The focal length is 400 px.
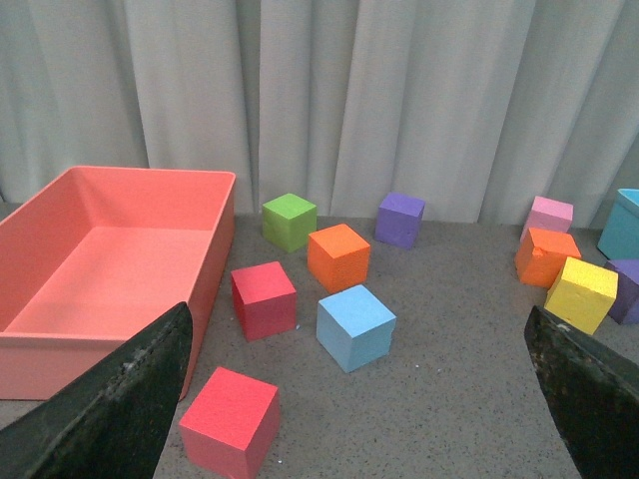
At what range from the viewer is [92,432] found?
6.3cm

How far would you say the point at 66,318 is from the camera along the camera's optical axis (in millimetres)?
472

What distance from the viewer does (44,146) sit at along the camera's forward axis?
0.648m

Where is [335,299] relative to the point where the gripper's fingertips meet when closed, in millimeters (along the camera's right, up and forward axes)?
(8, -42, 338)

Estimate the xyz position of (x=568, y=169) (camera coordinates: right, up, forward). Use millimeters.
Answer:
(428, 131, 677)

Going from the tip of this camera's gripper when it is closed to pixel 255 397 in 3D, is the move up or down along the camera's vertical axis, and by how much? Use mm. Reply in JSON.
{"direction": "down", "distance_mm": 108}

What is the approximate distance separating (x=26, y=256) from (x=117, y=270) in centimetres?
10.5

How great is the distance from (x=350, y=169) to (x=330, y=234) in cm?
15.7

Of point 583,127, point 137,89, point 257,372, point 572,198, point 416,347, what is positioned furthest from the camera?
point 572,198

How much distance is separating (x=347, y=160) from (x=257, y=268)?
267 millimetres

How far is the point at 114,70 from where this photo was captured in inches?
23.01

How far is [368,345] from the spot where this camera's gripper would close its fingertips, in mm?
335

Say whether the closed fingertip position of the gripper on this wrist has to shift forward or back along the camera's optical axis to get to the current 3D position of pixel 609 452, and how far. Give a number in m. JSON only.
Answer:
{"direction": "back", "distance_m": 0.028}

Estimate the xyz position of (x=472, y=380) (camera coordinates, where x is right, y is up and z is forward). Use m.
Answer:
(0.167, -0.147, 0.431)

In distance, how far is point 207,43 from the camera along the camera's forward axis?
554mm

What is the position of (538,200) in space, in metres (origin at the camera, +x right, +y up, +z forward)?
(0.365, 0.075, 0.657)

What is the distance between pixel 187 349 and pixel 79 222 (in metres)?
0.604

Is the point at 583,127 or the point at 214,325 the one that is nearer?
the point at 214,325

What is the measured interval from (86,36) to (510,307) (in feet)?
2.282

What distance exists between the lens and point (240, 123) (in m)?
0.622

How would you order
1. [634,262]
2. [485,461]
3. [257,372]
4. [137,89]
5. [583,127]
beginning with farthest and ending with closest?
[583,127] > [137,89] > [634,262] > [257,372] > [485,461]

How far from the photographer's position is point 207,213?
24.93 inches

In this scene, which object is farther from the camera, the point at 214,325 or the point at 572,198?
the point at 572,198

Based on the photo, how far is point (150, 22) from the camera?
1.771 feet

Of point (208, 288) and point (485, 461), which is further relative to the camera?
point (208, 288)

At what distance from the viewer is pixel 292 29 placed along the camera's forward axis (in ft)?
1.768

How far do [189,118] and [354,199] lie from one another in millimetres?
297
